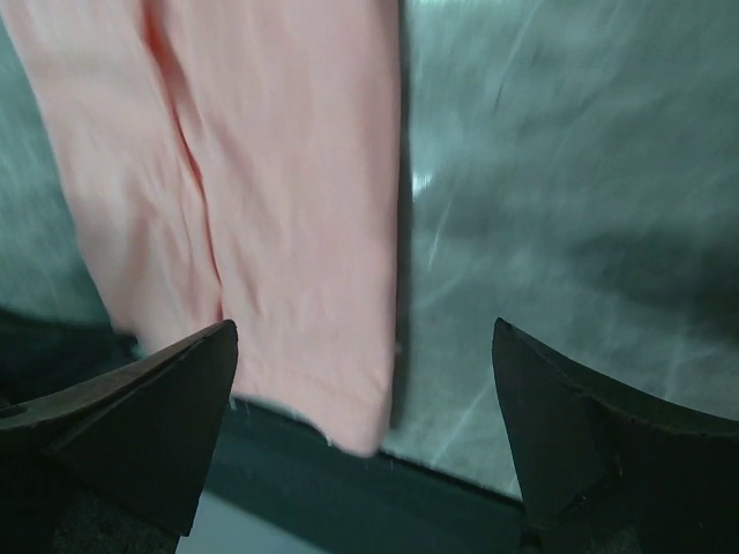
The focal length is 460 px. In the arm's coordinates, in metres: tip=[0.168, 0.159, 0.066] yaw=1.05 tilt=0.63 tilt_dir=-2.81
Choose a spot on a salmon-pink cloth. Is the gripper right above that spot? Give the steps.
Salmon-pink cloth: pixel (224, 132)
Spot straight below the gripper: (434, 260)
Gap right in the picture ≈ -0.111 m
Gap up in the picture ≈ 0.046 m
Picture right, in the arm's axes = (cos(yaw), sin(yaw)) = (cos(1.05), sin(1.05)) = (0.498, 0.867)
Picture up, in the arm's axes = (-sin(yaw), cos(yaw)) = (-0.867, 0.498)
Move = gap right · picture right + gap up · picture up = -0.111 · (0.498, 0.867) + 0.046 · (-0.867, 0.498) = (-0.095, -0.073) m
Target = tip + move = (0.168, 0.159) + (-0.095, -0.073) = (0.073, 0.086) m
Distance to move = √((-0.095)² + (-0.073)²) = 0.120 m
Lined up (within 0.02 m)? 0.120 ≥ 0.02, so no
